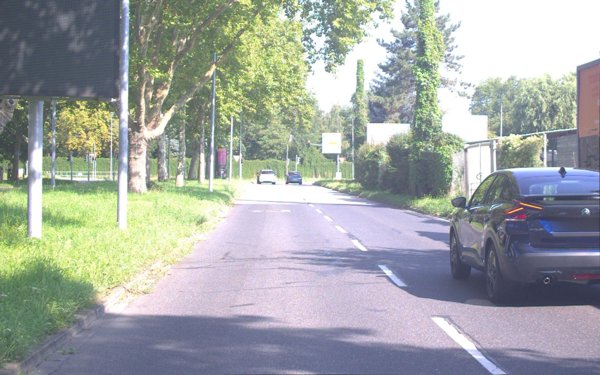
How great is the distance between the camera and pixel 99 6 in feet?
52.8

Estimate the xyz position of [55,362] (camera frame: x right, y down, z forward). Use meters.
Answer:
(-1.87, 1.37, 8.23)

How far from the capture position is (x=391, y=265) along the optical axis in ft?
53.3

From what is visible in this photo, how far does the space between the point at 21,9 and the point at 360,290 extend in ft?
22.5

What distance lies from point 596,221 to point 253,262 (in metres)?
7.27

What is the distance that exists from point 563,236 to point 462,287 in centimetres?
286

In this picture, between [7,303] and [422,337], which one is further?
[422,337]

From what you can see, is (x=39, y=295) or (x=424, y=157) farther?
(x=424, y=157)

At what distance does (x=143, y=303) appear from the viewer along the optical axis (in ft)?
39.3

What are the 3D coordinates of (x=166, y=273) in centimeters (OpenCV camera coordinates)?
(-187, 127, 1514)

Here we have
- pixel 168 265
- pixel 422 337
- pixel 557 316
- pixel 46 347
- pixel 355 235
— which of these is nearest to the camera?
pixel 46 347

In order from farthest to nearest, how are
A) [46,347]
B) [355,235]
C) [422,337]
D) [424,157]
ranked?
[424,157]
[355,235]
[422,337]
[46,347]

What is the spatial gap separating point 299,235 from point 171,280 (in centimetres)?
957

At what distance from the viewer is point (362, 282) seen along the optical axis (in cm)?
1392

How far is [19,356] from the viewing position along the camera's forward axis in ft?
25.7

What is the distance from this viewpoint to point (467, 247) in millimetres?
14407

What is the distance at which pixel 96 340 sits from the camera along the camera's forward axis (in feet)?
30.7

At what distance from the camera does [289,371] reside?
7845 mm

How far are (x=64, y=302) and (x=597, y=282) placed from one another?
5151 mm

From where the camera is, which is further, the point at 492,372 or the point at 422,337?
the point at 422,337

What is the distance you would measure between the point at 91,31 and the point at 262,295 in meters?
5.73

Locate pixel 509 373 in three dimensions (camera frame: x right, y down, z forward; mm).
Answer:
(1538, 1373, 7788)

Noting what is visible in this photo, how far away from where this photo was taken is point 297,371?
7.78m
